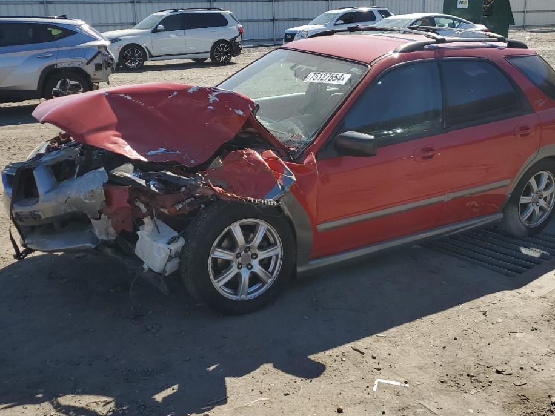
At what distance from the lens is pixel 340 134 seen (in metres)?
4.29

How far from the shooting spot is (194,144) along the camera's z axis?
13.2ft

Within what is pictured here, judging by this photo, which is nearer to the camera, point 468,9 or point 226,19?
point 226,19

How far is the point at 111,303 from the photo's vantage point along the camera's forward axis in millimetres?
4407

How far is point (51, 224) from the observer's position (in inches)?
173

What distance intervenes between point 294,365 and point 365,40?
2.78 m

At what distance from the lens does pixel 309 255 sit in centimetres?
441

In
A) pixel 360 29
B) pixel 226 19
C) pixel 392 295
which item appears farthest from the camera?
pixel 226 19

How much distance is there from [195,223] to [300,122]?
118cm

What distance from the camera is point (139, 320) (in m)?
4.19

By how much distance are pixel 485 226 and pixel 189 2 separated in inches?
1016

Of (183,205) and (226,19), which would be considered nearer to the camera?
(183,205)

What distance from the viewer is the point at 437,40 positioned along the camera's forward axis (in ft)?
16.8

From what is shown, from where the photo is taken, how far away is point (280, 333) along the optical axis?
13.2 feet

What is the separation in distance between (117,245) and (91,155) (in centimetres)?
66

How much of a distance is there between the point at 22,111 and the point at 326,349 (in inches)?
426

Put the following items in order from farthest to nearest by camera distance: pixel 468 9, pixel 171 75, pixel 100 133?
pixel 468 9
pixel 171 75
pixel 100 133

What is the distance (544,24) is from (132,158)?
136ft

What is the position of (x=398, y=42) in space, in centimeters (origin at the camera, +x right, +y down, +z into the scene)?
(96, -131, 504)

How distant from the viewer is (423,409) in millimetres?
3297

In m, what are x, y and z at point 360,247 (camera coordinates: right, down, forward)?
(0.61, 0.29, 4.67)

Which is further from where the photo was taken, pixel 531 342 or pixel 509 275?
pixel 509 275

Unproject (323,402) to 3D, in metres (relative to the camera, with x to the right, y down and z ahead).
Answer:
(0.24, 1.00, 3.35)
